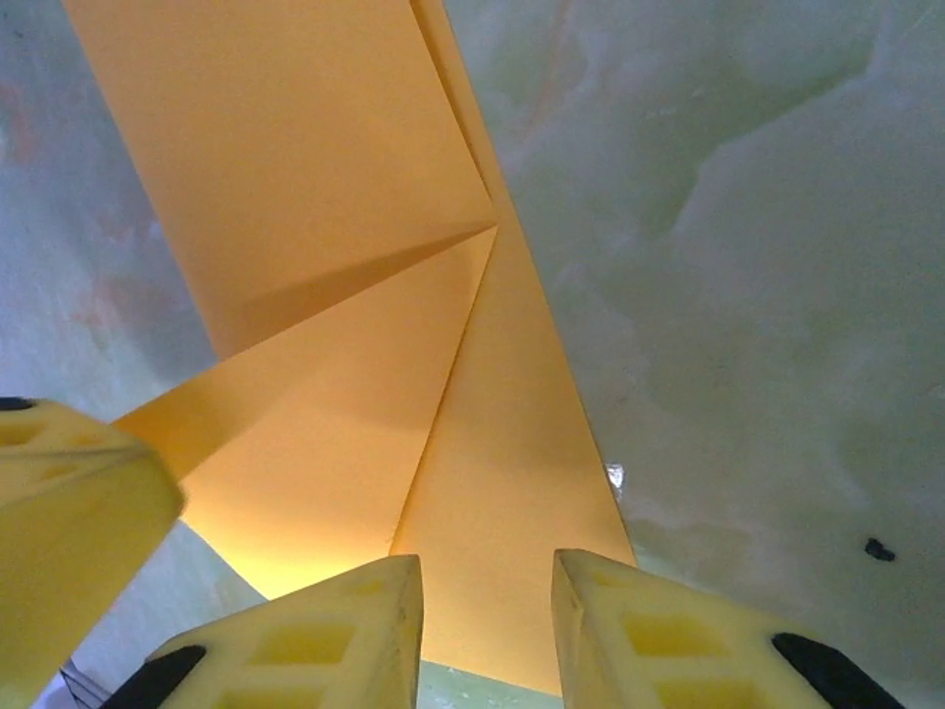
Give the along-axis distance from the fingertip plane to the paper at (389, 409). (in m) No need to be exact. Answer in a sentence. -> The axial distance from the jaws to the paper at (389, 409) is 0.04 meters.
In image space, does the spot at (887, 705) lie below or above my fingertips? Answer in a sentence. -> The spot at (887, 705) appears below the fingertips in the picture.
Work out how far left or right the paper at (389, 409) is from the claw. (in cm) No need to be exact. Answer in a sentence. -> For the fingers to line up with the paper at (389, 409), the hand should shift 2 centimeters left.
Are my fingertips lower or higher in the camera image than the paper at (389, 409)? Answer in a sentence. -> The fingertips are lower in the camera image.
